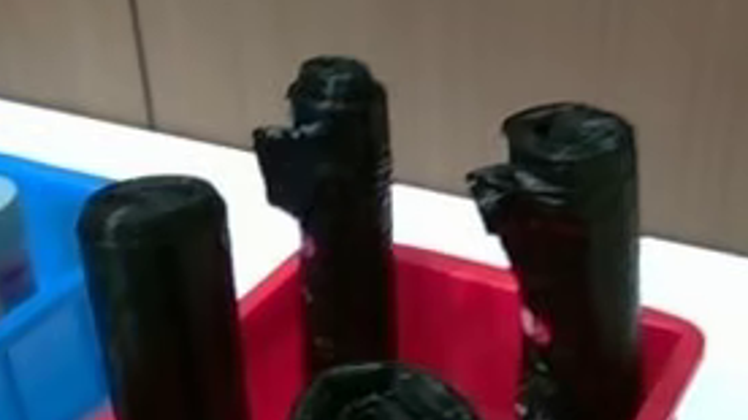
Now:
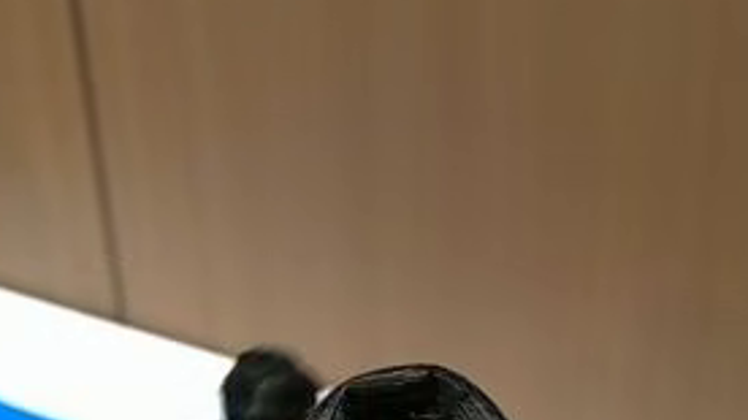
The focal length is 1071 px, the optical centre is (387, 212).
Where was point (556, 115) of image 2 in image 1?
out of view
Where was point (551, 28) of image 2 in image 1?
out of view
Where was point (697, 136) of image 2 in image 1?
out of view
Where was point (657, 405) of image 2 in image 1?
[693, 163]
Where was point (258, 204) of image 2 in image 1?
out of view
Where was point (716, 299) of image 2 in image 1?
out of view
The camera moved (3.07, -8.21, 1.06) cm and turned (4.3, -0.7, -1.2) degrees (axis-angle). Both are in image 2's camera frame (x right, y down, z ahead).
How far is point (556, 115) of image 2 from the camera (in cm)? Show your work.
In image 1: out of view, so can't triangulate
Depth ≈ 53.3 cm
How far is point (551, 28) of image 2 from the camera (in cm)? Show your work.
In image 1: out of view, so can't triangulate
Depth ≈ 51.7 cm
